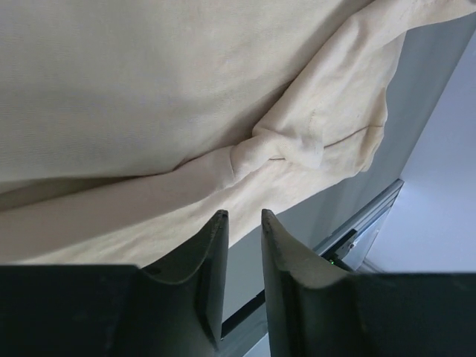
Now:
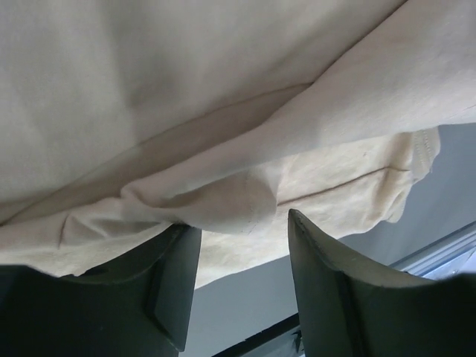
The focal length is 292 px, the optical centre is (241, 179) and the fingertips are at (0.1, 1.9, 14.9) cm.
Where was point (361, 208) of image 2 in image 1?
[353, 157]
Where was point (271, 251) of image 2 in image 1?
[306, 190]
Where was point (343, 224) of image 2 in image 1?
[346, 167]
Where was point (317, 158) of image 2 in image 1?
[335, 117]
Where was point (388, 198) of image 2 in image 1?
[370, 148]
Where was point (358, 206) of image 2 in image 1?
[352, 155]
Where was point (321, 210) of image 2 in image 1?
[335, 157]
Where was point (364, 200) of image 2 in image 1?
[355, 151]
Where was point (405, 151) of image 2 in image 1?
[381, 111]
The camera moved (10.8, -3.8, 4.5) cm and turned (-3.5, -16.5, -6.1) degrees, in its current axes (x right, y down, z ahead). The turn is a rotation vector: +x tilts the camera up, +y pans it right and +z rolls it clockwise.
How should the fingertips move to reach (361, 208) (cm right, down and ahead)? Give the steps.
In image 1: (353, 157)
Lens distortion: small
Without the rotation = (353, 157) rotated by (3.5, 16.5, 6.1) degrees = (469, 153)
Shift in x = 469 - 361 = 108 px
Pixels from centre = 469 - 241 = 228 px
Depth = (focal length · move right - pixels from centre · move ahead) / shift = (292 · 10.8 - 228 · 4.5) / 108 = (3153.6 - 1026) / 108 = 2127.6 / 108 = 19.7 cm
Right of the camera = (x - centre x) · depth / focal length = (361 - 241) · 19.7 / 292 = 8.1 cm
Down from the camera = (y - centre y) · depth / focal length = (208 - 179) · 19.7 / 292 = 2.0 cm
Offset = (right, down, depth) - fingertips = (8.1, 2.0, 19.7) - (0.1, 1.9, 14.9) = (8.0, 0.1, 4.8) cm
If I closed now, would that point be between the fingertips? no
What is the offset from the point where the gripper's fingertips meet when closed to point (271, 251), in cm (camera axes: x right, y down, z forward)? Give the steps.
In image 1: (306, 190)
Lens distortion: small
Without the rotation = (306, 190) rotated by (3.5, 16.5, 6.1) degrees = (402, 185)
Shift in x = 402 - 271 = 131 px
Pixels from centre = 402 - 241 = 161 px
Depth = (focal length · move right - pixels from centre · move ahead) / shift = (292 · 10.8 - 161 · 4.5) / 131 = (3153.6 - 724.5) / 131 = 2429.1 / 131 = 18.5 cm
Right of the camera = (x - centre x) · depth / focal length = (271 - 241) · 18.5 / 292 = 1.9 cm
Down from the camera = (y - centre y) · depth / focal length = (251 - 179) · 18.5 / 292 = 4.6 cm
Offset = (right, down, depth) - fingertips = (1.9, 4.6, 18.5) - (0.1, 1.9, 14.9) = (1.8, 2.7, 3.6) cm
If I closed now, would that point be between the fingertips? no
